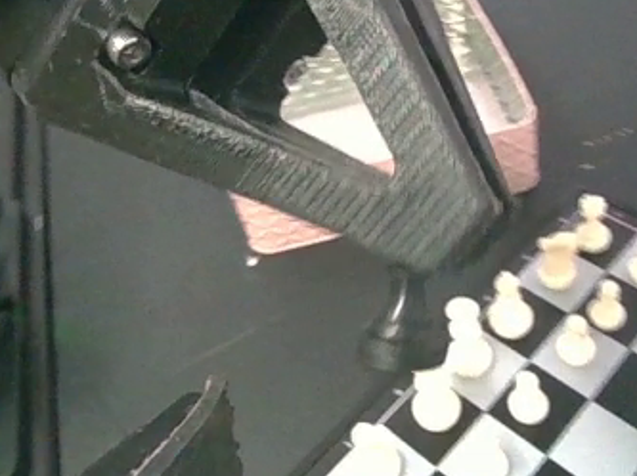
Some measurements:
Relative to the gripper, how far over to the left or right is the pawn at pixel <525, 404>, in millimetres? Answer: right: 35
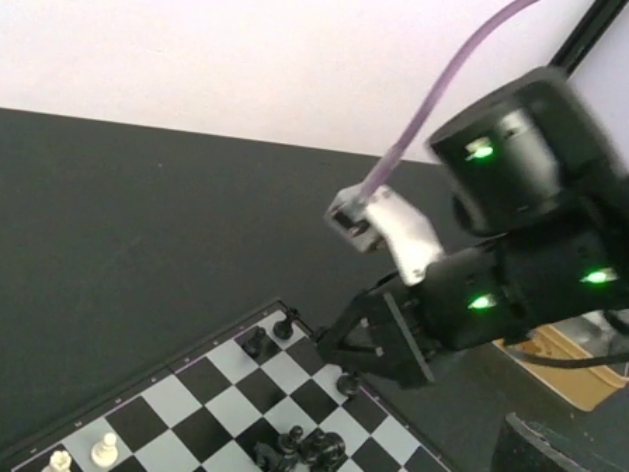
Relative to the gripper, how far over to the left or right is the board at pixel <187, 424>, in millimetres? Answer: left: 38
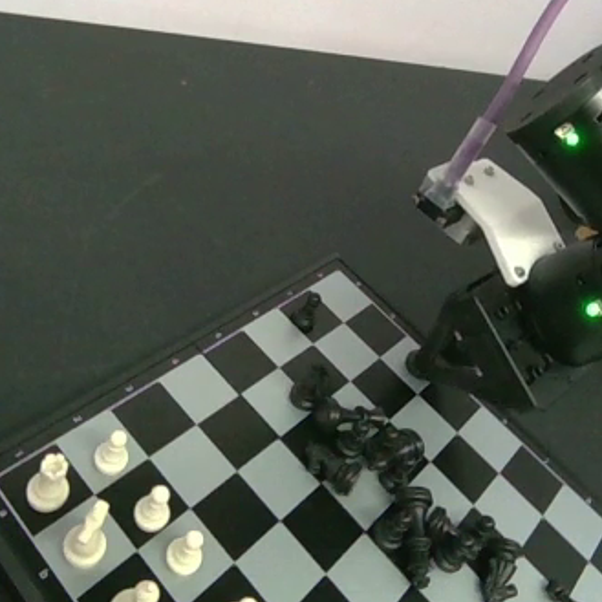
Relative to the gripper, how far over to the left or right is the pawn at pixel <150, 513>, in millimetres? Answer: left: 63
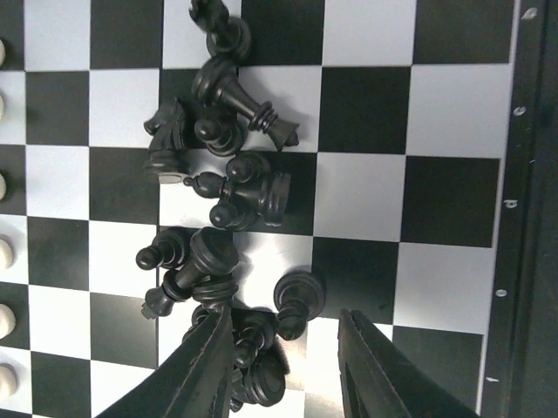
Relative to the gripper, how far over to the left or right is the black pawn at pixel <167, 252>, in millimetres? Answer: left: 44
